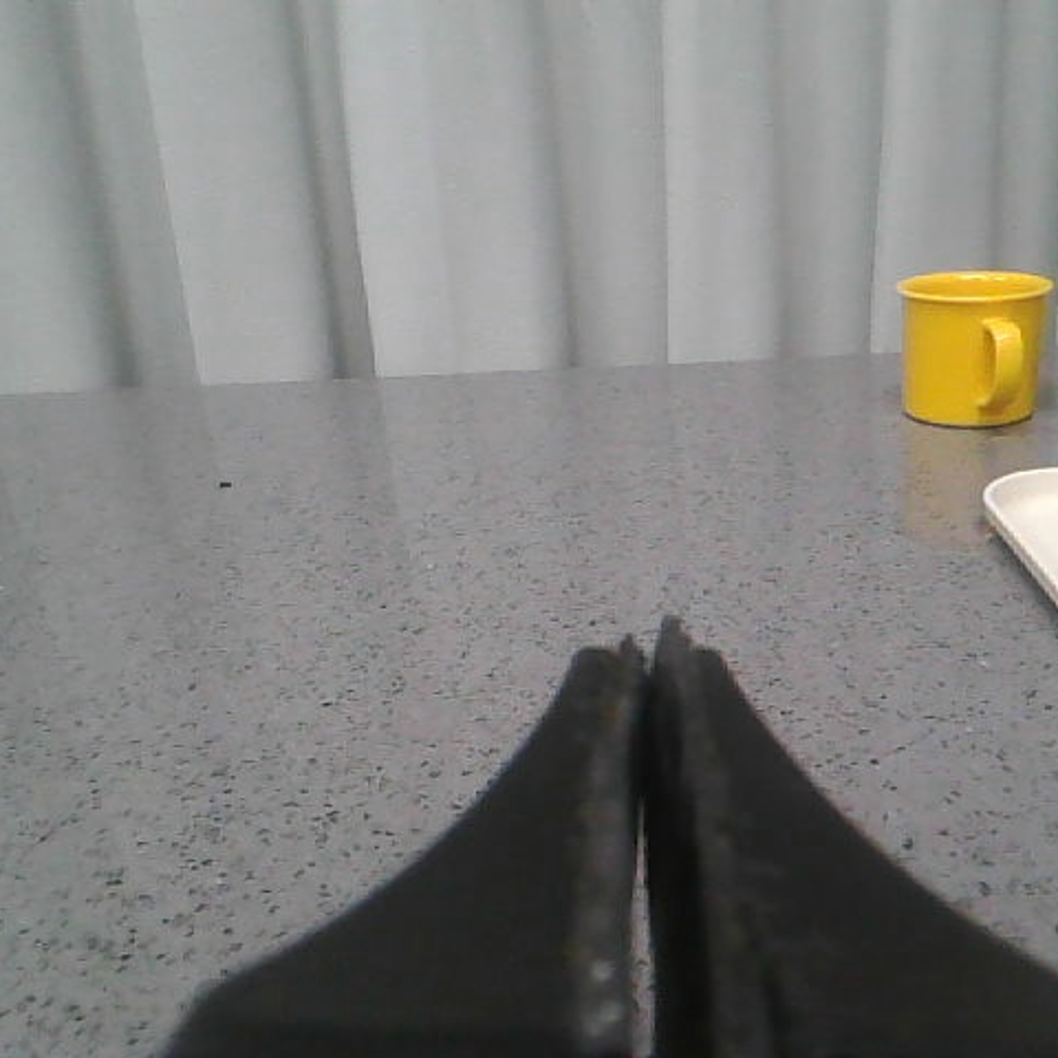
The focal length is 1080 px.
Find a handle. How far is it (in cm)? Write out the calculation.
Location: (1006, 340)
Endpoints: (998, 408), (1005, 320)
Span in the image = √((1005 - 998)² + (408 - 320)²) = 88 px
True span ≈ 4.4 cm
Depth = focal length · true span / span in the image = 1080 · 4.4 / 88 = 54.0 cm
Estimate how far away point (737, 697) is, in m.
0.107
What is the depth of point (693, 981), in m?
0.077
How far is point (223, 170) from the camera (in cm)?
68.2
